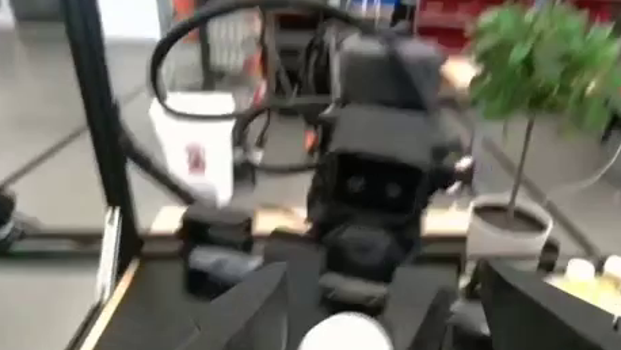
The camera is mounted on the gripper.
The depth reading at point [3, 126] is 3.62 m.
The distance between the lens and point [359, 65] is 0.25 m.
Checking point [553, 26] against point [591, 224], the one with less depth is point [553, 26].
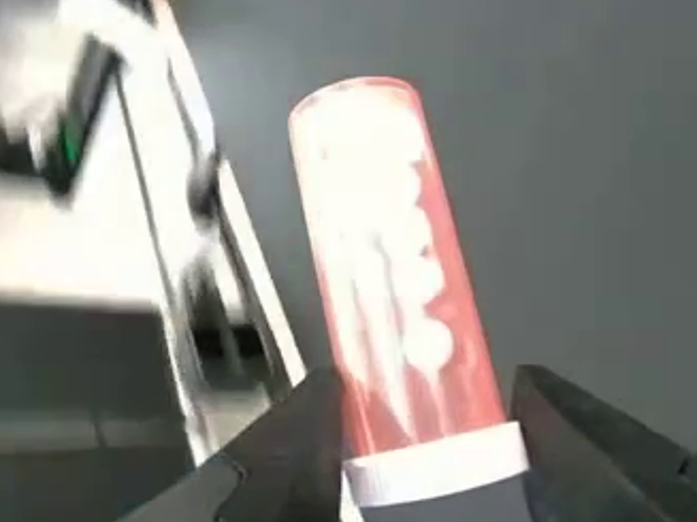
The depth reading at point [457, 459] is 0.09 m.
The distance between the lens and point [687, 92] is 0.21 m.
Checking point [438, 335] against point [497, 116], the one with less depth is point [438, 335].
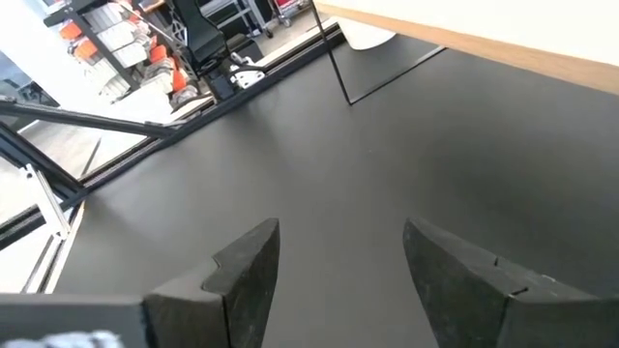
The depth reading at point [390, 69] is 0.48 m.
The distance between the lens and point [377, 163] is 0.34 m.
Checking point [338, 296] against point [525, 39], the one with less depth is point [525, 39].
